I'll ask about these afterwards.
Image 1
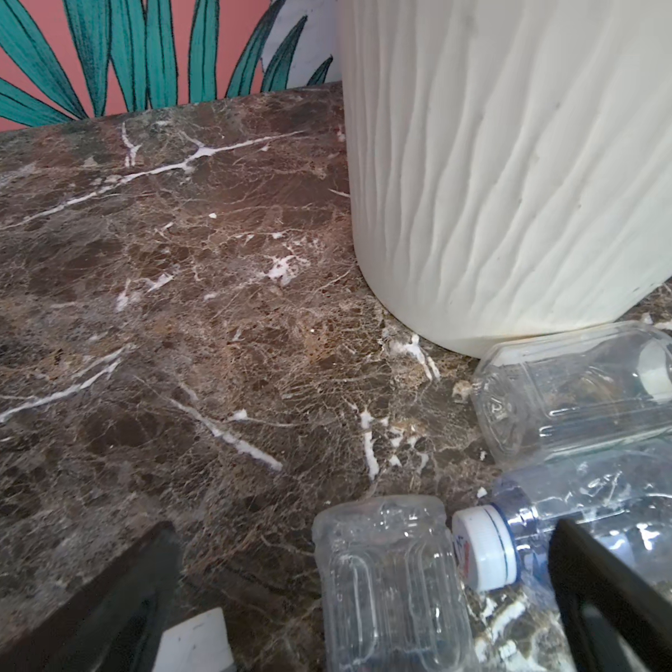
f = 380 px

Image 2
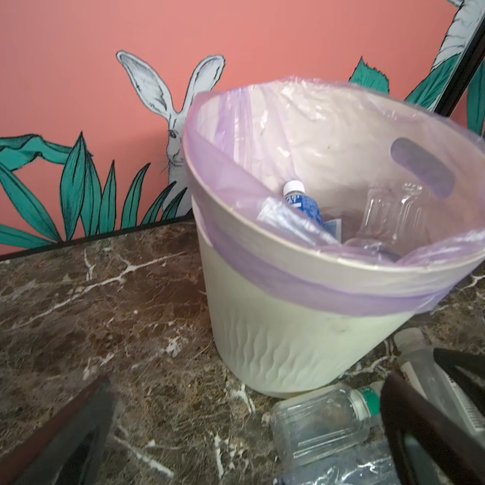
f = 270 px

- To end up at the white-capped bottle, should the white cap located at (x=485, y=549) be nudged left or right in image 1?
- right
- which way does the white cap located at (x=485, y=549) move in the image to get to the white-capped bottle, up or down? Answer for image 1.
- up
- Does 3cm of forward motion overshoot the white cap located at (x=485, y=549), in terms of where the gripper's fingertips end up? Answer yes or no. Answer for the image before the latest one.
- no
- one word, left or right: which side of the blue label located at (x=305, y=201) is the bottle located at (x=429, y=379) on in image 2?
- right
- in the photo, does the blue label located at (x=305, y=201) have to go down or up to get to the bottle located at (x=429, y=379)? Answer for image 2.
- down
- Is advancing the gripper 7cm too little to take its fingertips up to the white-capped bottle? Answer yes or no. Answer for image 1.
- yes
